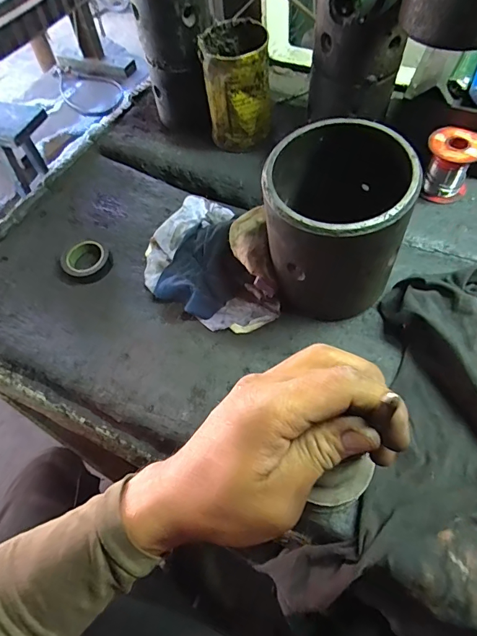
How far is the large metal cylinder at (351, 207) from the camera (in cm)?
34.2
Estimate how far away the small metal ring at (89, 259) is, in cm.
43.2
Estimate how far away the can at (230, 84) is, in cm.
47.1
